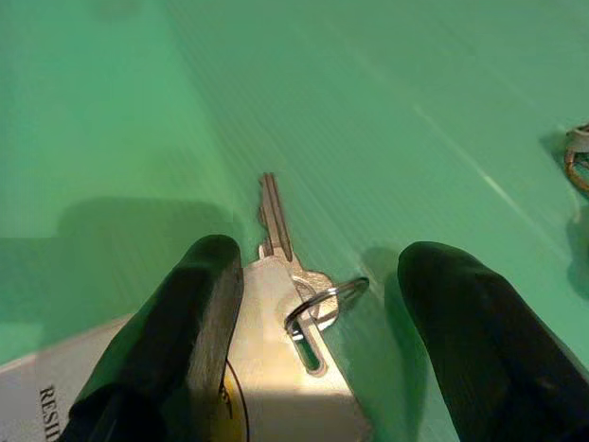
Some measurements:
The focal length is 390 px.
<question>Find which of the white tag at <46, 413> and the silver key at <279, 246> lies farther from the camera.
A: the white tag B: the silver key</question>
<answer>B</answer>
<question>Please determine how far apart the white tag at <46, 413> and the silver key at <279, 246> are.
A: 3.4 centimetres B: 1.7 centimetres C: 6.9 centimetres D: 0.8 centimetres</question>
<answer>C</answer>
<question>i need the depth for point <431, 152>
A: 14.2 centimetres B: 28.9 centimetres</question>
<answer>A</answer>
